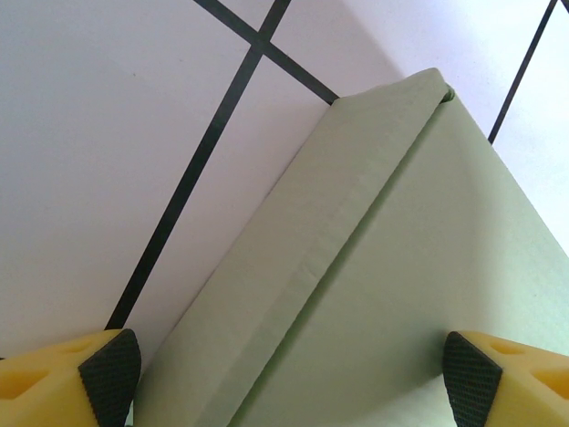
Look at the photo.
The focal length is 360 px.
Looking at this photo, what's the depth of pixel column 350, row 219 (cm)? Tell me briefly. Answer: Maybe 7.4 cm.
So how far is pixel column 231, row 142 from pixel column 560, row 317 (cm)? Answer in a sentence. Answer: The distance is about 11.5 cm.
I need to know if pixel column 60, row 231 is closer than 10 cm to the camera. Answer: yes
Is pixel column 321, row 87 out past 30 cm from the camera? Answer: no
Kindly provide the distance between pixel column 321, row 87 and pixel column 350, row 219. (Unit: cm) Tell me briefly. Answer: approx 5.2 cm
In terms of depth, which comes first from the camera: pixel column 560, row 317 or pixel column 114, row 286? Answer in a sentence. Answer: Pixel column 114, row 286 is nearer.
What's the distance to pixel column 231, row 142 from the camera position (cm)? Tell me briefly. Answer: Looks like 9.9 cm.
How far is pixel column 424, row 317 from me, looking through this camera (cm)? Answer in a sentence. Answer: That's 8.6 cm.
